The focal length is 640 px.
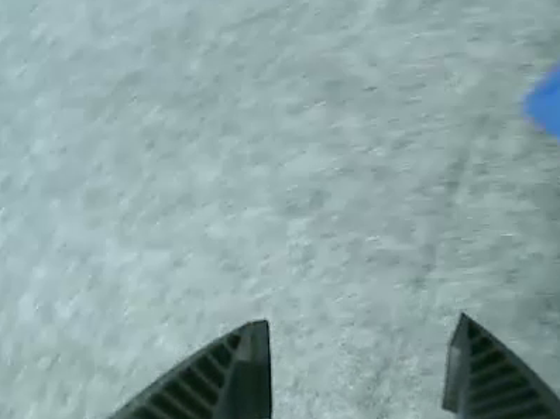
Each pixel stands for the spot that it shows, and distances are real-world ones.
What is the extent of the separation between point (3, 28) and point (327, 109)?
19.2 centimetres

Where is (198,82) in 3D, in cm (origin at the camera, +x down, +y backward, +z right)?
(-6.2, -31.5, -4.0)

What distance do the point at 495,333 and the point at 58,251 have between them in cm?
20.8

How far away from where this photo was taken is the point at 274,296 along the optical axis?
279 millimetres

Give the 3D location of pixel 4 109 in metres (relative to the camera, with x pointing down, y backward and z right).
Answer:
(-0.053, -0.346, -0.145)

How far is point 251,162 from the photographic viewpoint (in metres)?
0.297

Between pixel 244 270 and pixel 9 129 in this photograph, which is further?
pixel 9 129

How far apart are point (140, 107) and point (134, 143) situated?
0.060 feet

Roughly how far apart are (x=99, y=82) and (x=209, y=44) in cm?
6.1

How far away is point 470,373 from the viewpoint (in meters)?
0.110

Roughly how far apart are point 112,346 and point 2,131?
0.132m

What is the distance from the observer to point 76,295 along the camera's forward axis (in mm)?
310

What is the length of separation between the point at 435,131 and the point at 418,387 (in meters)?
0.107

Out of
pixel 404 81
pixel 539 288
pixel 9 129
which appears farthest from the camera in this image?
pixel 9 129

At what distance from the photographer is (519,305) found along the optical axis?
24.6cm

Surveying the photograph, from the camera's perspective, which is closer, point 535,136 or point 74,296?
point 535,136

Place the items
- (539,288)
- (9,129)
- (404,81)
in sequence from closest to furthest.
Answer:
1. (539,288)
2. (404,81)
3. (9,129)

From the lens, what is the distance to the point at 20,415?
0.998ft

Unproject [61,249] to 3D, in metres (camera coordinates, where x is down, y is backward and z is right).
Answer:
(0.019, -0.317, -0.107)

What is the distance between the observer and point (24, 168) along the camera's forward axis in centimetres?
33.4

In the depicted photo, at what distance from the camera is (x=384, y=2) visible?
0.293 meters

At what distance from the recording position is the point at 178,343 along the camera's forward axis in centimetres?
28.9

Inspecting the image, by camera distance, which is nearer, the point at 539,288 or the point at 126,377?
the point at 539,288
